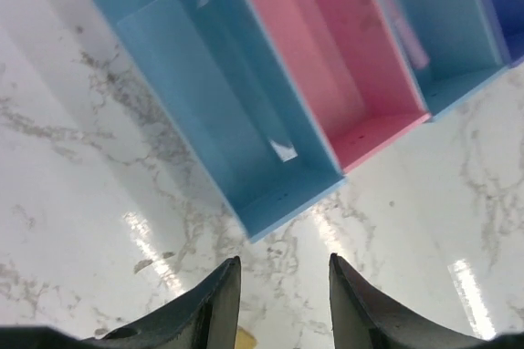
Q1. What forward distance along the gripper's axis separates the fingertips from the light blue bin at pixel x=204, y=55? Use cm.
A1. Roughly 17.9 centimeters.

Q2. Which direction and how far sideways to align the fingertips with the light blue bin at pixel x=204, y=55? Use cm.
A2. Left by 5.9 centimeters.

